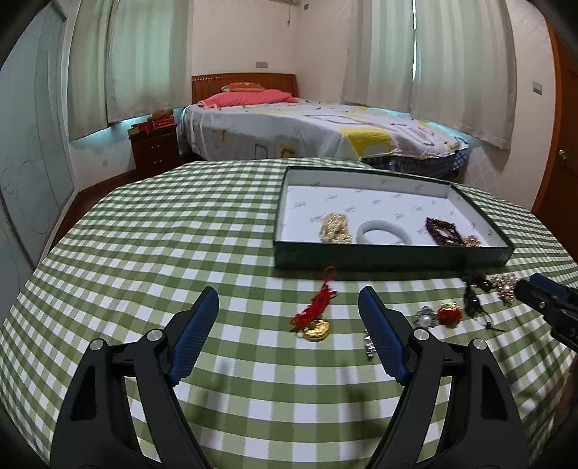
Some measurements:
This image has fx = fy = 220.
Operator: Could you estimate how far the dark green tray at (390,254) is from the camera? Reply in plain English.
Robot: It's about 19.4 cm away.
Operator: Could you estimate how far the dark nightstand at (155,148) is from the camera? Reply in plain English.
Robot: It's about 163.4 cm away.
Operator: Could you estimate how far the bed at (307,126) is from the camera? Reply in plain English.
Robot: It's about 60.9 cm away.
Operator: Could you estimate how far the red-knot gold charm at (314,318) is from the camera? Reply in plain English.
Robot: It's about 16.0 cm away.
